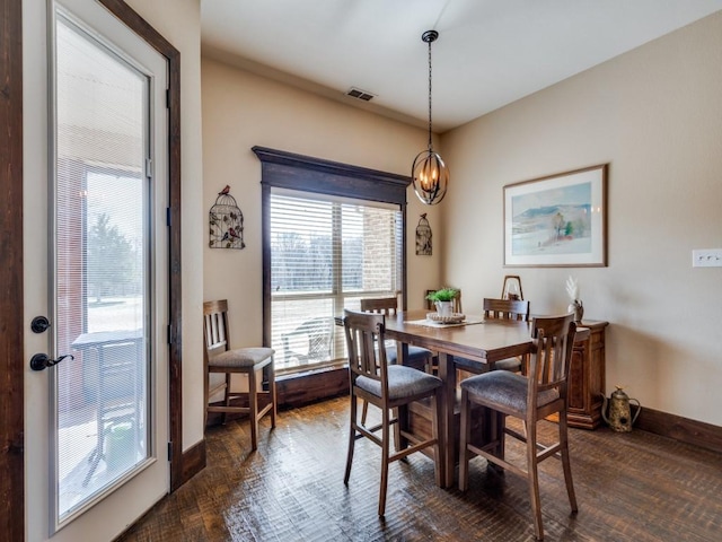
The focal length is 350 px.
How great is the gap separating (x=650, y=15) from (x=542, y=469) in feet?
10.6

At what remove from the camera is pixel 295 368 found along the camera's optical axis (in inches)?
135

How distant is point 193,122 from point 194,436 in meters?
1.99

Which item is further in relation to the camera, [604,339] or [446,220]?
[446,220]

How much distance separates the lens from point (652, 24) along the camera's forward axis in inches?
101

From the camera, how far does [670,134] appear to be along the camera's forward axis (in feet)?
8.80

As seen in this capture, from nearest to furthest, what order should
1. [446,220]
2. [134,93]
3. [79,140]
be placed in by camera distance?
[79,140]
[134,93]
[446,220]

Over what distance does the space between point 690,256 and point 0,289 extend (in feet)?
12.9

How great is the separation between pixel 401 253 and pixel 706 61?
116 inches

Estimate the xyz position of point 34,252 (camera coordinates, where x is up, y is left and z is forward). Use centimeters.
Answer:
(7, 124, 132)

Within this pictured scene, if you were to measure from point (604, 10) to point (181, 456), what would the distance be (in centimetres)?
402

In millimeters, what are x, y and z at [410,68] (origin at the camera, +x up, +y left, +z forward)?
(1834, -444, 3145)

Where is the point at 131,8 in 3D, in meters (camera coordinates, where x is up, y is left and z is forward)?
(1.31, 1.15, 1.73)

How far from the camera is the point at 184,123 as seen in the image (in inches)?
84.7

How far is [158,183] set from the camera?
1938 millimetres

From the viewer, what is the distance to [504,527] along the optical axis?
173 centimetres

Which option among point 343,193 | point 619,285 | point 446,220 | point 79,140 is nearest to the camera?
point 79,140

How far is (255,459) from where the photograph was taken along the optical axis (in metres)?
2.38

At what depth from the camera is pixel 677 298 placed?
2.65 m

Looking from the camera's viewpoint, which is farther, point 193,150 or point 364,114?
point 364,114

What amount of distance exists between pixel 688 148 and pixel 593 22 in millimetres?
1174

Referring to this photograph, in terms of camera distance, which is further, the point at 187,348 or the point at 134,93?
the point at 187,348

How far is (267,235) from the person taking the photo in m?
3.21
